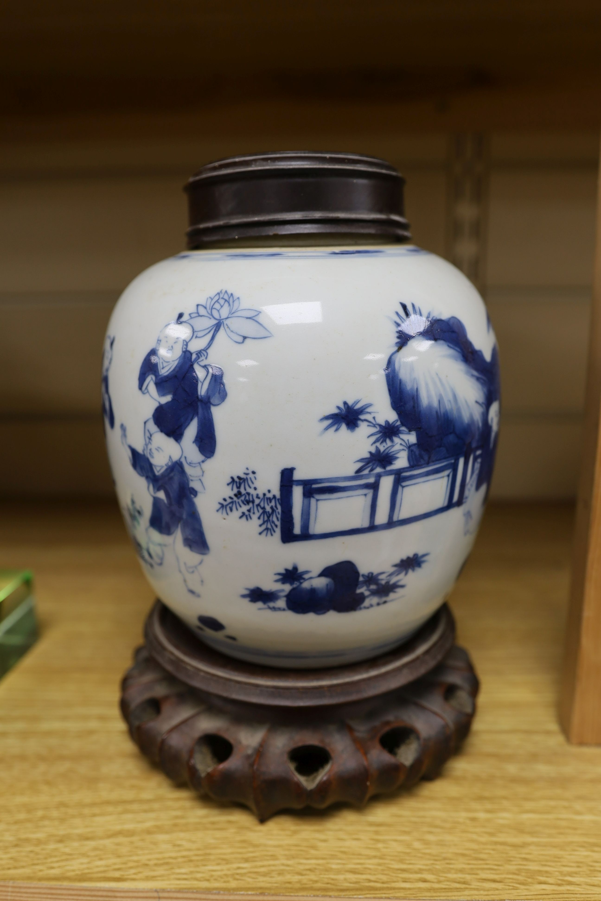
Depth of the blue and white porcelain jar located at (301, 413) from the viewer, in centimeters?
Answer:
37.1 cm, roughly.
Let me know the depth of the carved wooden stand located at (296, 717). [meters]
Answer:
It's 0.420 m away.
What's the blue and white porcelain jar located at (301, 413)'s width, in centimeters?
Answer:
It's about 15.8 cm across.
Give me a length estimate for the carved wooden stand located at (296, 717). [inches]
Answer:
6.0 in, roughly.
